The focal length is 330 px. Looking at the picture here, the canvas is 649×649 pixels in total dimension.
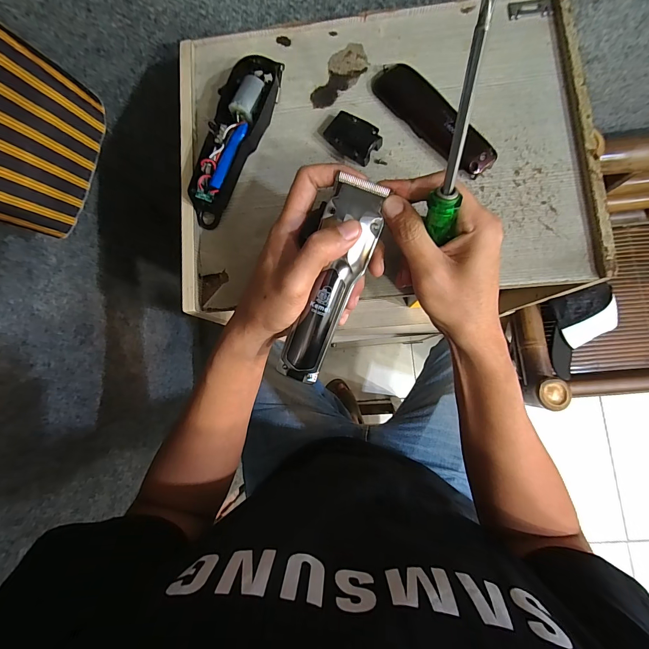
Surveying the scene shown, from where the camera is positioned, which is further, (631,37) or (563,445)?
(563,445)

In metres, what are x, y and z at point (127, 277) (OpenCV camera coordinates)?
(-0.367, -0.087, 0.618)

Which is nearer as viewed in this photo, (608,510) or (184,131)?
(184,131)

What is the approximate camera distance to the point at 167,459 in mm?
346

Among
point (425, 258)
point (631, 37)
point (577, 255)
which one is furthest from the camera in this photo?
point (631, 37)

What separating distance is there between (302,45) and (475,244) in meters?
0.301

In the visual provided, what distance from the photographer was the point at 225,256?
1.126 feet

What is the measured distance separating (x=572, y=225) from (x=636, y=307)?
0.782 m

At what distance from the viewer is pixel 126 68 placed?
425 millimetres

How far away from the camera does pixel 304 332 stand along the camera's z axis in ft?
0.918

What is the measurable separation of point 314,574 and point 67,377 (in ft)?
1.418

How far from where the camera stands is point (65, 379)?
46.2 centimetres

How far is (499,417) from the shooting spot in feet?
0.977

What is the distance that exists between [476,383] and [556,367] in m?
0.595

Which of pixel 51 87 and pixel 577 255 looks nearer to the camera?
pixel 51 87

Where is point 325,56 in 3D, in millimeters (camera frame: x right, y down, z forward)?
(1, -284, 353)

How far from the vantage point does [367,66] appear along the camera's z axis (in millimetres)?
348

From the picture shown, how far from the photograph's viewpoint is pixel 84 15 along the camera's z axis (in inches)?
14.31

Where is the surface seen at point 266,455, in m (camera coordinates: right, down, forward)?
(-0.101, 0.228, 0.579)

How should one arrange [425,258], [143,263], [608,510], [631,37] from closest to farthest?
1. [425,258]
2. [631,37]
3. [143,263]
4. [608,510]

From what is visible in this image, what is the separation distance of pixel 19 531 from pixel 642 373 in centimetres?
124.1

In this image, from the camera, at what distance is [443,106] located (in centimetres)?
32.1

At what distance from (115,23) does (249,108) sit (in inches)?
8.46
